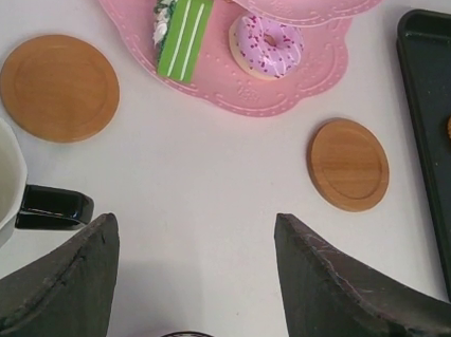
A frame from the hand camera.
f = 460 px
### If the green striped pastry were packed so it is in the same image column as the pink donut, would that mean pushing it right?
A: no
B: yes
B

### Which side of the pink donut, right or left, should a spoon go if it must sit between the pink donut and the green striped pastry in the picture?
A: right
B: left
B

